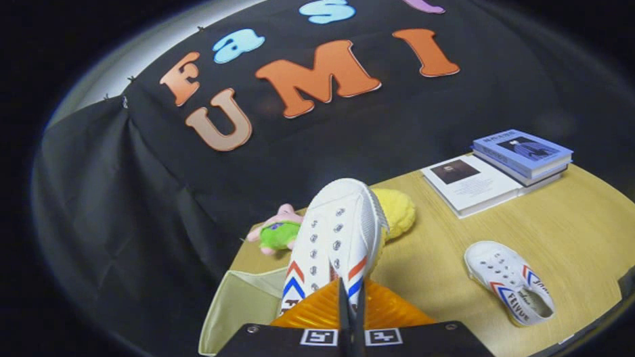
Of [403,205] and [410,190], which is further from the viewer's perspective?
[410,190]

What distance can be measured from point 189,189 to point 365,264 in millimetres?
1108

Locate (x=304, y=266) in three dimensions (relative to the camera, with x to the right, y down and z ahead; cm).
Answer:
(-1.1, 7.4, 15.1)

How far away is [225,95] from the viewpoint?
758 mm

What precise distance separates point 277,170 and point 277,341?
2.779ft

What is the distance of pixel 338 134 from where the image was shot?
2.565 ft

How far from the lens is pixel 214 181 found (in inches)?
37.67

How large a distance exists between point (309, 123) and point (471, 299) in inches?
29.50

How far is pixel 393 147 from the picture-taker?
77.0 centimetres

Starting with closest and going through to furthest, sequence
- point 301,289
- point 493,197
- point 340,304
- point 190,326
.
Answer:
1. point 340,304
2. point 301,289
3. point 493,197
4. point 190,326

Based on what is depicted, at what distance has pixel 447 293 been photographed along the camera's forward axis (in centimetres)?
25.9

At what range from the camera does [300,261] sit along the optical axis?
0.158m

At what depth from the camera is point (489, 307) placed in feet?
0.633

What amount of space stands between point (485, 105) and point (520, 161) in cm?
43.6

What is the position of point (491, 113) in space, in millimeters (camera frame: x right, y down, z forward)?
(641, -316, 625)

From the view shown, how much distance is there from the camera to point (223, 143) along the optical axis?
0.860 m

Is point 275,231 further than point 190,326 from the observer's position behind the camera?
No

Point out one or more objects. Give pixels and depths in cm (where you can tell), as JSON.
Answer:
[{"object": "wooden table", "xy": [577, 235]}, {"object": "white canvas shoe", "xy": [333, 242], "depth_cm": 14.9}, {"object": "pale beige storage box", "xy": [238, 303]}, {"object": "yellow plush", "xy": [397, 212], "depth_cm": 40.9}]
